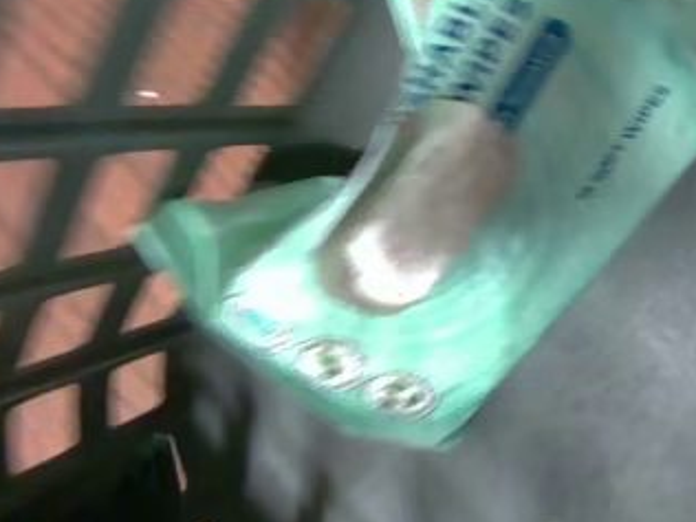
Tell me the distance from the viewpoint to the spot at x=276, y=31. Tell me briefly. The depth of the spot at x=276, y=31 is 12.5cm.
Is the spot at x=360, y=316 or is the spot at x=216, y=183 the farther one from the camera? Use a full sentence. From the camera's viewpoint, the farther of the spot at x=360, y=316 and the spot at x=216, y=183 is the spot at x=216, y=183.
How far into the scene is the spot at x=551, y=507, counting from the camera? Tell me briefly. The spot at x=551, y=507 appears at a camera distance of 15.8cm.
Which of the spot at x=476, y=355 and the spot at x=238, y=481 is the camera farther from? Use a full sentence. Seen from the camera, of the spot at x=476, y=355 and the spot at x=238, y=481 the further one is the spot at x=238, y=481.
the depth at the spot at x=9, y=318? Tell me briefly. The spot at x=9, y=318 sits 14.4cm from the camera.
